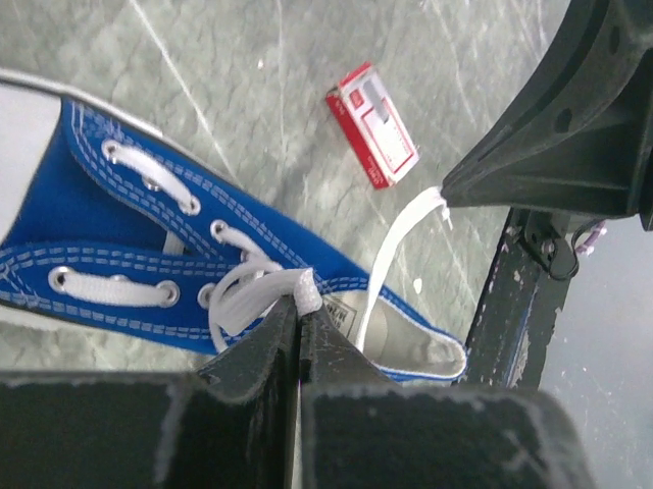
Give me the depth of the surface at x=64, y=294.
A. 267 mm
B. 146 mm
C. 80 mm
D. 487 mm
B

Please report the distance between the lens and the surface at x=519, y=119.
A. 83 mm
B. 19 mm
C. 40 mm
D. 175 mm
D

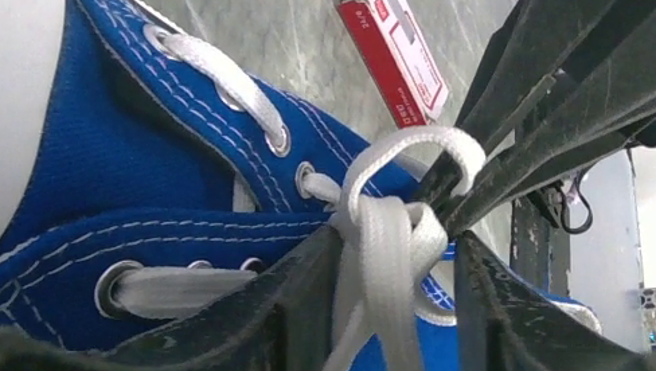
Give me the depth of the surface at x=171, y=170.
A. 57 mm
B. 237 mm
C. 116 mm
C

Please report the distance between the lens and the surface at x=127, y=88.
A. 240 mm
B. 111 mm
B

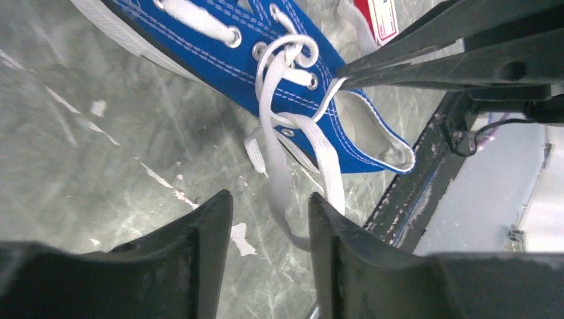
Give me the depth of the surface at x=358, y=153.
A. 184 mm
B. 128 mm
C. 89 mm
A

Please report the distance between the lens and the surface at x=195, y=119.
A. 403 mm
B. 185 mm
B

